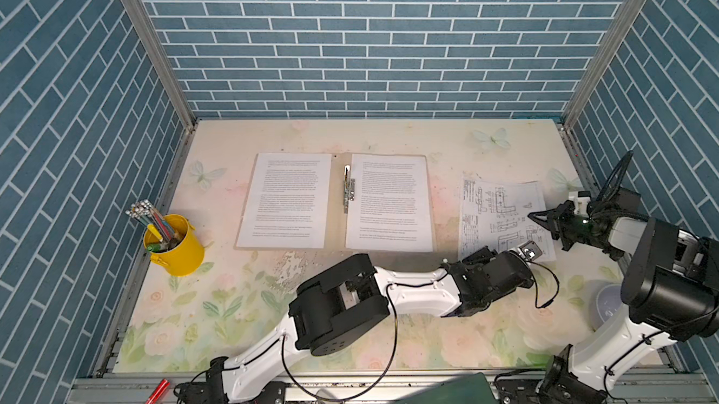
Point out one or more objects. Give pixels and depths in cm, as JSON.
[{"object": "coloured pens bundle", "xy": [160, 235], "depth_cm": 85.7}, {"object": "yellow pen cup", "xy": [172, 243], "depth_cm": 82.8}]
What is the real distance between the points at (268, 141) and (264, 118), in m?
0.12
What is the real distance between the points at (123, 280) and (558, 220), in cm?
100.7
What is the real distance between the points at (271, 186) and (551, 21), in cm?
85.4
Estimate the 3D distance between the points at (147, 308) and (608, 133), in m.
1.23
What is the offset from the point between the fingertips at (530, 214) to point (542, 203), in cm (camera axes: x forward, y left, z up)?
2.3, -4.1, 2.6
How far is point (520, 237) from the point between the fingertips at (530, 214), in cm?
7.6
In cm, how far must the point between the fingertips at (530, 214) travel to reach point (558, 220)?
10.6
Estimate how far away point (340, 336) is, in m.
0.52
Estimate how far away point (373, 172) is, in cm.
110.8
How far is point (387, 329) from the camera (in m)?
0.85
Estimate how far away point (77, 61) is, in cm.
79.1
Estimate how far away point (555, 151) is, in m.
1.19
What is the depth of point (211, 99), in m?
1.22
